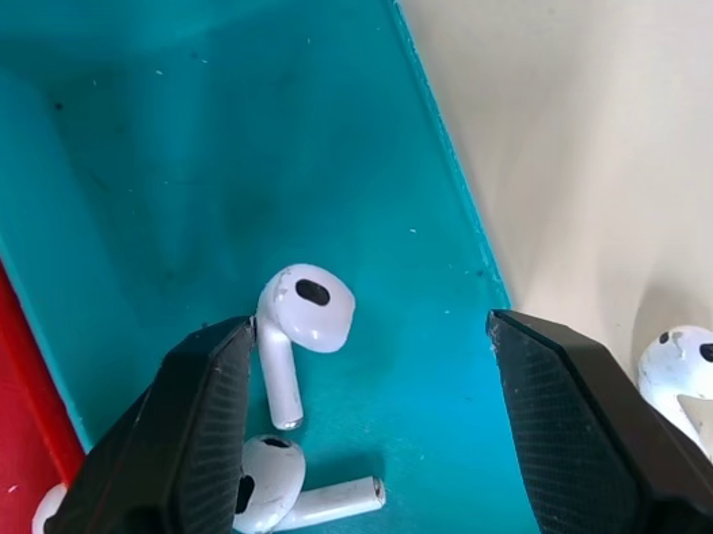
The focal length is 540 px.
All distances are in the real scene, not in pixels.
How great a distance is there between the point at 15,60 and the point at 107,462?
0.277ft

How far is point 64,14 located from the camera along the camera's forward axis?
0.097 metres

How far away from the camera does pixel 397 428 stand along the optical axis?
0.131 meters

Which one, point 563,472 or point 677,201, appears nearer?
point 563,472

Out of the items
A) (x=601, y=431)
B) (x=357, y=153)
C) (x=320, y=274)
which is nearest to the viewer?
(x=601, y=431)

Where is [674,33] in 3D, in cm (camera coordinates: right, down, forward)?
(7.9, -5.8, 13.6)

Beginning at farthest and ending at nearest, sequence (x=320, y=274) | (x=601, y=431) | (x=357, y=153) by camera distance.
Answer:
(x=357, y=153) → (x=320, y=274) → (x=601, y=431)

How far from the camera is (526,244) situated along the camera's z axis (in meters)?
0.134

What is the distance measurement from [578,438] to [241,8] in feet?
0.366

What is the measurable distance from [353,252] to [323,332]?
0.103 feet

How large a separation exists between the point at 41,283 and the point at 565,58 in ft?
0.415

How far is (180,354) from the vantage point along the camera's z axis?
0.275ft

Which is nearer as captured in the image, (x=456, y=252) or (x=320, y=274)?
(x=320, y=274)

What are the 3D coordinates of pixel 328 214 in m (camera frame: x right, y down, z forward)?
(-0.007, -0.012, 0.129)

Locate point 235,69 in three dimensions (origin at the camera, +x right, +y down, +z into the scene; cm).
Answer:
(-2.9, -4.6, 12.7)

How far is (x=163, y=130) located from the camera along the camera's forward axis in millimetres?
124

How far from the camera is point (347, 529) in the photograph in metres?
0.132

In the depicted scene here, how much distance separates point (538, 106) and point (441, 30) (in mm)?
30

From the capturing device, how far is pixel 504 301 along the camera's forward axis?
13.3 centimetres

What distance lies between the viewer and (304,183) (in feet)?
0.422

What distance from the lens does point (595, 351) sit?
7.6 cm

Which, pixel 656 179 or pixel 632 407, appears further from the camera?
pixel 656 179

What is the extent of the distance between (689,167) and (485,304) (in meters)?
0.063
